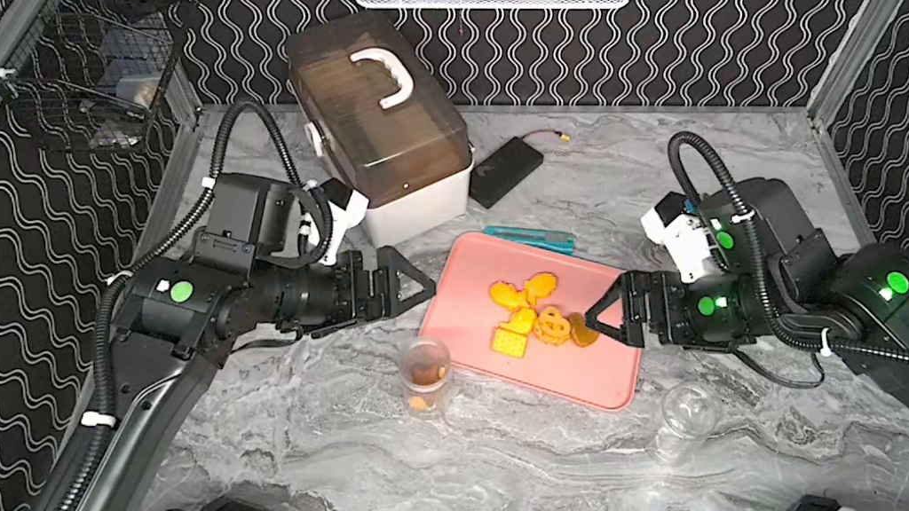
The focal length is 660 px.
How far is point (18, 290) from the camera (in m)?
0.805
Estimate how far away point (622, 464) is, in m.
0.848
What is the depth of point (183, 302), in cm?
47.1
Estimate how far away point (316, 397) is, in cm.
89.4
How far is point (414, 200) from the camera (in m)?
0.932
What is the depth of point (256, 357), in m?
0.926
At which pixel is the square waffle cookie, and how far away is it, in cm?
(502, 341), 92.7 cm
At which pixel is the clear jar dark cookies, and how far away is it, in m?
(426, 368), 0.851 m
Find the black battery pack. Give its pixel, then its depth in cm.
(510, 162), 112.2 cm
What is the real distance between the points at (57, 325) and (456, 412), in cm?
53.9
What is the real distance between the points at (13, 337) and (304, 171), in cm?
47.4
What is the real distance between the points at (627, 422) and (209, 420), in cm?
55.2
